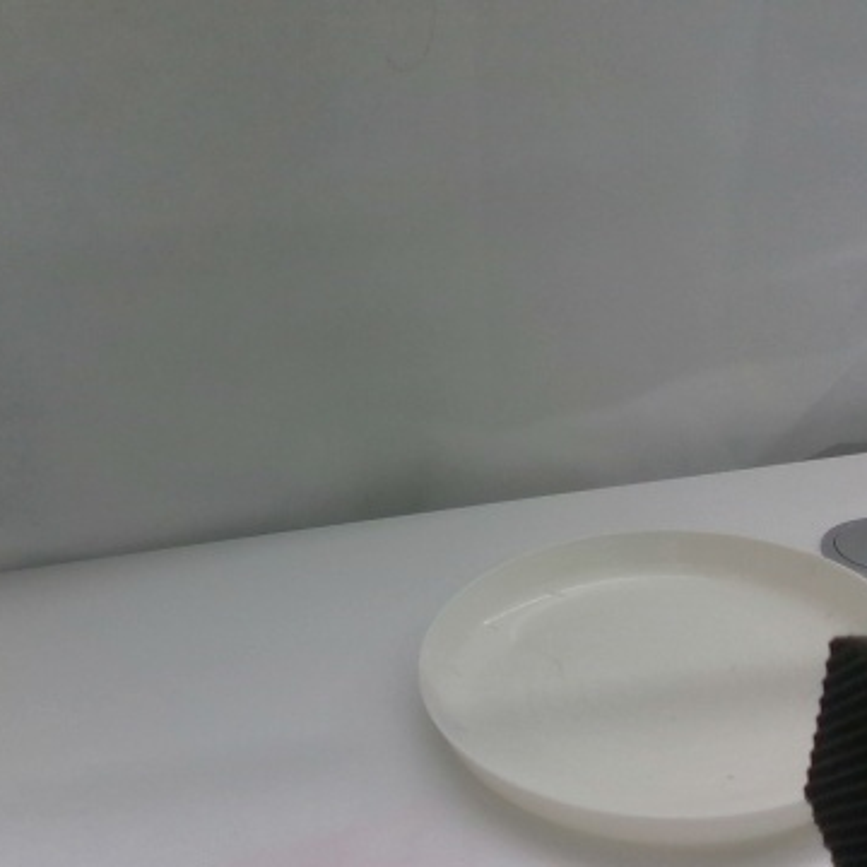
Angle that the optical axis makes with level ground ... 22°
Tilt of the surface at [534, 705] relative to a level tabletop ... 1°
